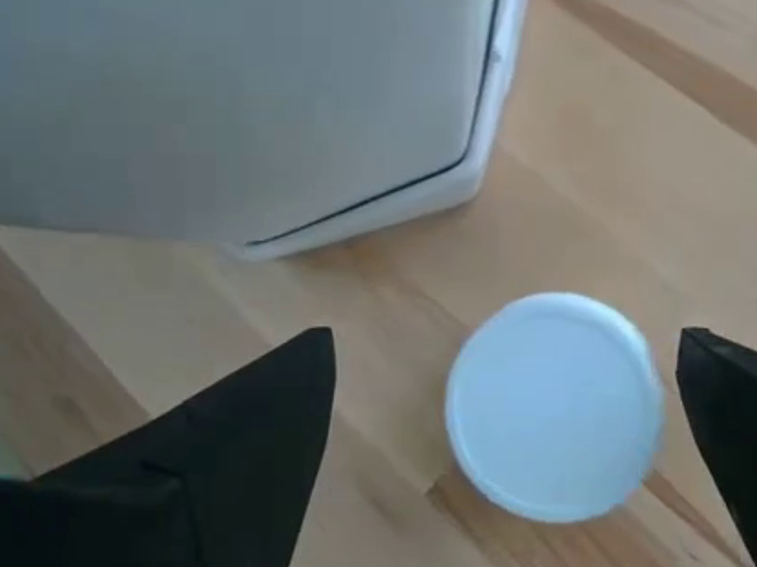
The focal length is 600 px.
How wide is the white rounded cap, so I know how far to open the claw? In cm, please. Roughly is fine. Number only. 3
